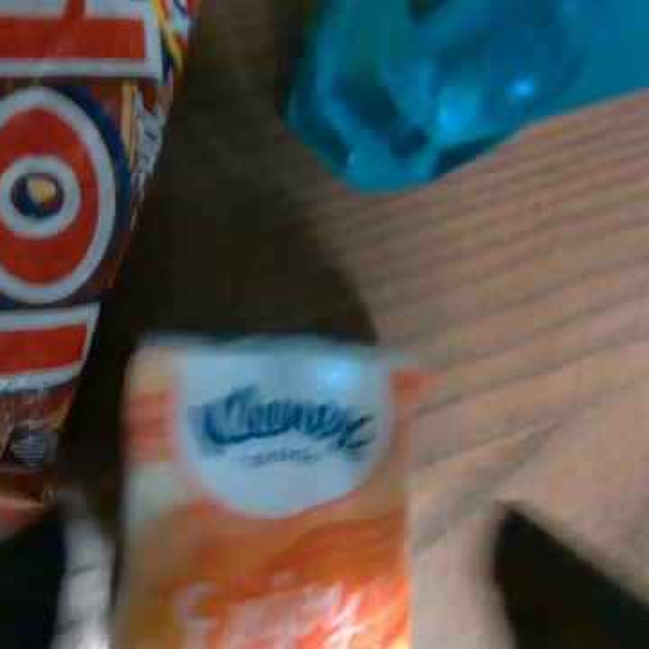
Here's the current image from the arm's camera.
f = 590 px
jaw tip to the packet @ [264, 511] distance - 0.012 metres
